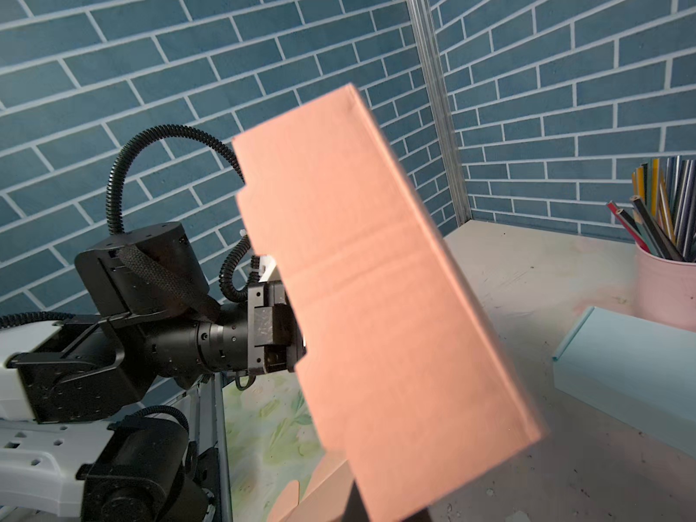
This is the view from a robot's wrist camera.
**Question:** Pixel (x=304, y=70) is how far from the camera?
**Answer:** ~61.9 centimetres

**Question:** the camera and pixel (x=195, y=153) less than 30 centimetres apart? Write 1 for yes and 0 for no.
**Answer:** 0

**Question:** how far away is pixel (x=620, y=252) from the camera in this shot
**Answer:** ~45.7 centimetres

**Question:** Distance of pixel (x=36, y=379) from the lens?
**Answer:** ~24.6 centimetres

